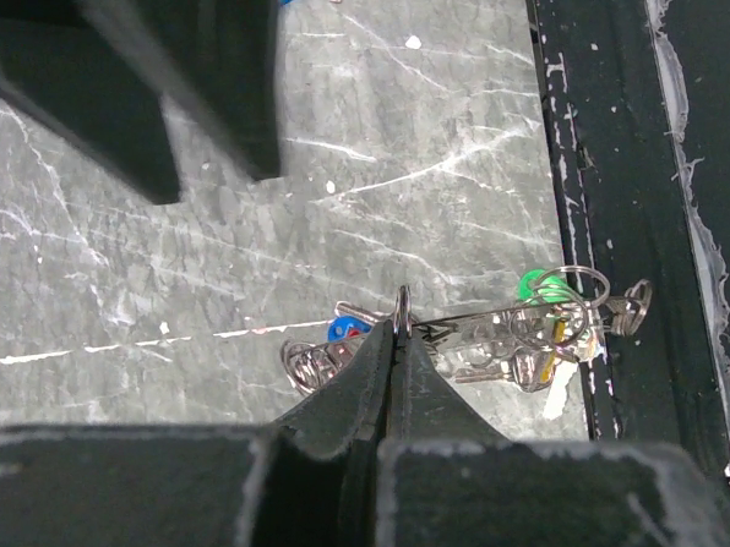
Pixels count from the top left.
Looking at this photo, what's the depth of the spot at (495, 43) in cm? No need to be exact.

32 centimeters.

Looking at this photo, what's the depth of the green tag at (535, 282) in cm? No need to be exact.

28 centimeters.

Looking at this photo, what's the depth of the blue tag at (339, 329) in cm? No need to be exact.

31 centimeters.

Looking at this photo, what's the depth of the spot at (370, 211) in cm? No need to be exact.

32 centimeters.

